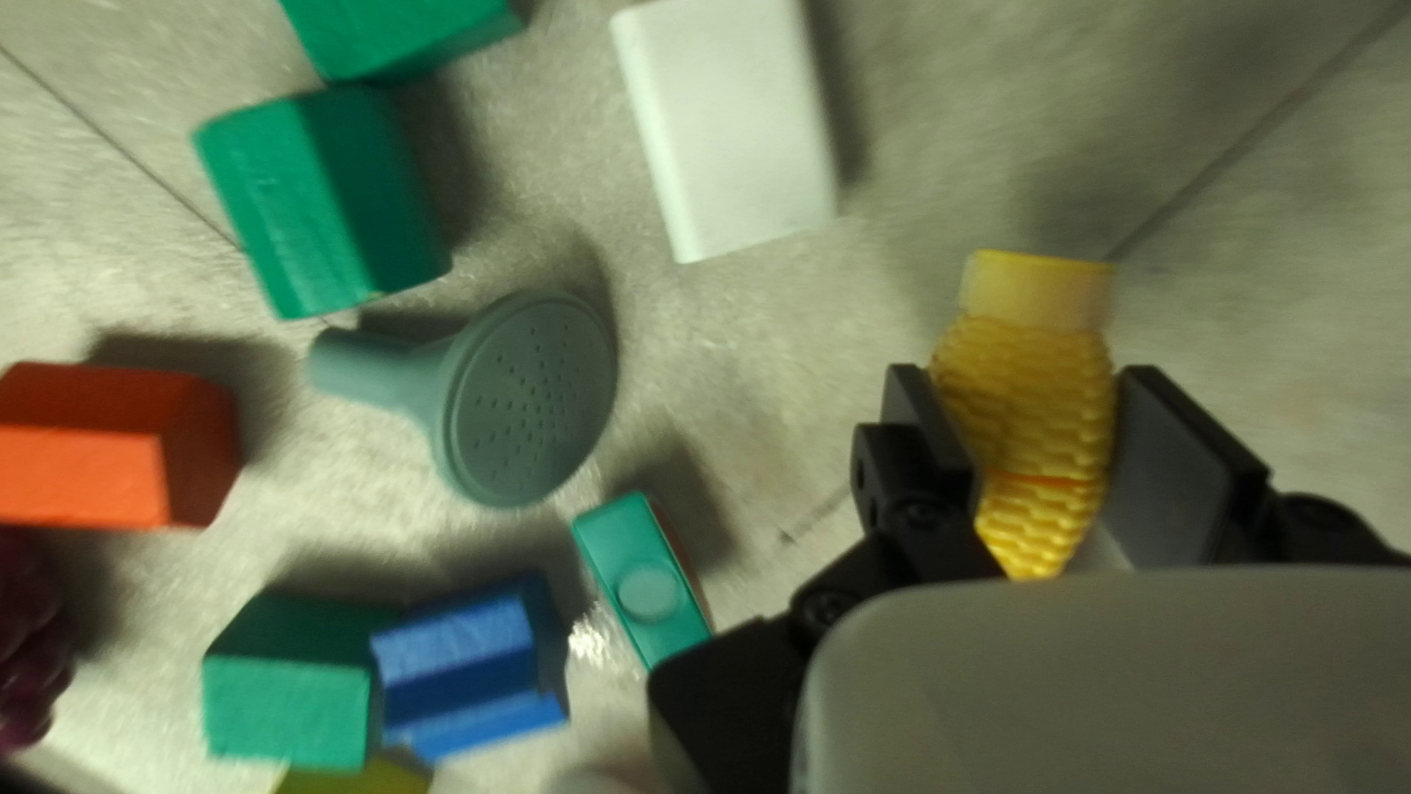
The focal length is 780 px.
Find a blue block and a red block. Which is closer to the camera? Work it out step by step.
Blue block: pixel (472, 654), depth ≈ 20.0 cm
Red block: pixel (120, 448), depth ≈ 16.9 cm
Compare the depths: 16.9 < 20.0
Closer: red block
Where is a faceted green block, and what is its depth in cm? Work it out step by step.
Location: (306, 155)
Endpoints: (237, 231), (415, 165)
Apparent size = √((415 - 237)² + (231 - 165)²) = 190 px
Real size ≈ 3.8 cm
Distance = focal length × real size / apparent size = 780 × 3.8 / 190 = 15.6 cm
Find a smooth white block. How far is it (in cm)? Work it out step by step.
Location: (713, 54)
Endpoints: (643, 139), (820, 90)
Apparent size = √((820 - 643)² + (139 - 90)²) = 184 px
Real size ≈ 3.9 cm
Distance = focal length × real size / apparent size = 780 × 3.9 / 184 = 16.5 cm
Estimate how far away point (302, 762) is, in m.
0.203
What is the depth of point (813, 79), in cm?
16.6
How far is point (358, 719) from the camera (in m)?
0.200
